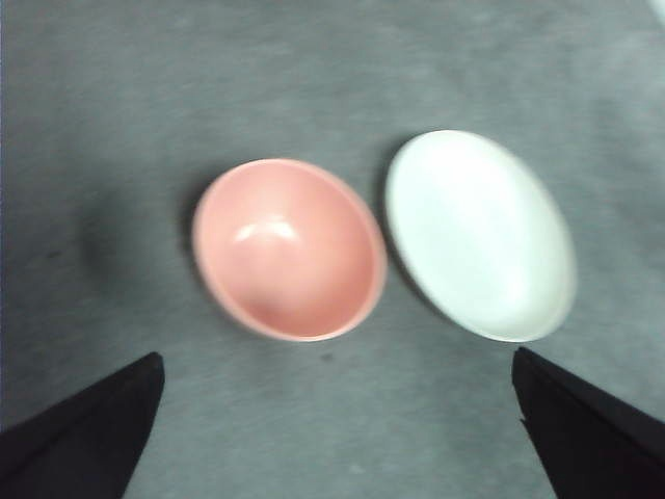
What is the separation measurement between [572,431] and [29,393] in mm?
264

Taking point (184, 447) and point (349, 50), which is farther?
point (349, 50)

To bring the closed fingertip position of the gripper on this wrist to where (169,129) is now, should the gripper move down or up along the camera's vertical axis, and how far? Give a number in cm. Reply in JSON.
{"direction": "up", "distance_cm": 11.7}

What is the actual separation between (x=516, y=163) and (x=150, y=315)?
37.2 cm

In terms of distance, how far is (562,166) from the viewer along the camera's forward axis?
1.814ft

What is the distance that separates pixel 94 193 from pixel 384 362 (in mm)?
231

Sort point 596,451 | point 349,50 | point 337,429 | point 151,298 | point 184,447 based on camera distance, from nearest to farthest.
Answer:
point 596,451, point 184,447, point 151,298, point 337,429, point 349,50

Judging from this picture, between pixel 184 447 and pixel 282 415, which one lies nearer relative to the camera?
pixel 184 447

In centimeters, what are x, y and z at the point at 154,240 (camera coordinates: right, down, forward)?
(-12.2, -0.6, 31.0)

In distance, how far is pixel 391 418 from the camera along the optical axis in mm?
338

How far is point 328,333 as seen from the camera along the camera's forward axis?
28.6 centimetres

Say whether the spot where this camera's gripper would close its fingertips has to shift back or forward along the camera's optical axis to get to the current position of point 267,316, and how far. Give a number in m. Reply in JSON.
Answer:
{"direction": "forward", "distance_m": 0.187}

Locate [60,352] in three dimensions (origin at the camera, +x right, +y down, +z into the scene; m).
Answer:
(-0.155, 0.057, 0.263)

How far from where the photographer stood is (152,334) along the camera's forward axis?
0.944 feet

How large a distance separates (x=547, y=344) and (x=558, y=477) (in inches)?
14.46

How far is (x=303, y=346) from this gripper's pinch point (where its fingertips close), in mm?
212

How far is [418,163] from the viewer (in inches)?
16.87

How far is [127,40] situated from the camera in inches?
13.95

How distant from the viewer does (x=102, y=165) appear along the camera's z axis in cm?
31.2

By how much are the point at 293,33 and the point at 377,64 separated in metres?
0.09

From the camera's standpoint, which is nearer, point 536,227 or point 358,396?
point 358,396

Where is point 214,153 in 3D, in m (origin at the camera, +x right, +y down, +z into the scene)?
(-0.094, -0.073, 0.354)

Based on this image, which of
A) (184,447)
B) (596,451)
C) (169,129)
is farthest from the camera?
(169,129)

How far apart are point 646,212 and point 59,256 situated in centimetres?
64.1

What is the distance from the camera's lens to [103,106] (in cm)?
32.7

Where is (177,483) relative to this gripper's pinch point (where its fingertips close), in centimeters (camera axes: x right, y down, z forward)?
(-9.2, 10.1, 14.1)

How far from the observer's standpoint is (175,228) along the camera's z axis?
0.32 meters
